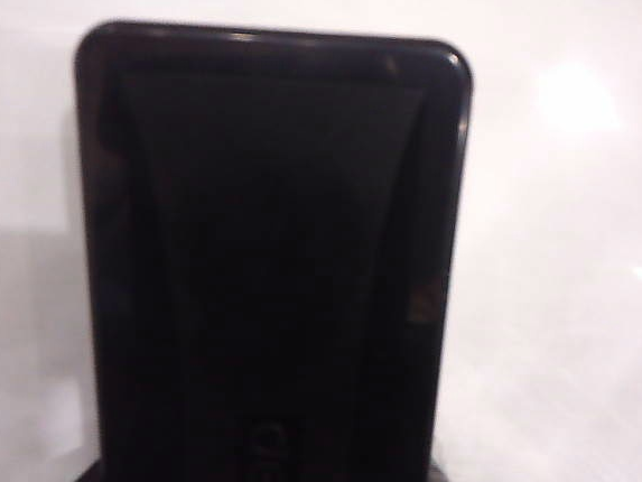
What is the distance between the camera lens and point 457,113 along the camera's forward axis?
6.6 cm

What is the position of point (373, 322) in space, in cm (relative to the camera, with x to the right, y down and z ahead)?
(0.7, 1.2, 7.2)

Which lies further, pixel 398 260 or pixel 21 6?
pixel 21 6

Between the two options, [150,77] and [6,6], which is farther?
[6,6]

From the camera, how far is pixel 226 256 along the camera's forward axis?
0.069 meters

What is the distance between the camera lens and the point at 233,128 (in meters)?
0.065

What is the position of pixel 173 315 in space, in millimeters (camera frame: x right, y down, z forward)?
(-20, 10, 70)

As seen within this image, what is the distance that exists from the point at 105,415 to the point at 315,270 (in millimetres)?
36

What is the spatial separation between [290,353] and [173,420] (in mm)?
19

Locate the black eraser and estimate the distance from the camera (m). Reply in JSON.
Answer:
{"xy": [270, 271], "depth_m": 0.070}

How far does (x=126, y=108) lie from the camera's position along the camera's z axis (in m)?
0.063

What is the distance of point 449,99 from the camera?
0.215 feet

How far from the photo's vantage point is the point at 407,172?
0.068 m

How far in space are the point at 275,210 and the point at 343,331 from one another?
20 mm

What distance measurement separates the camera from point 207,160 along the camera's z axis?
66 millimetres

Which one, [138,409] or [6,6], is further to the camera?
[6,6]

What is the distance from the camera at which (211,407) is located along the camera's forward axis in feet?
0.240
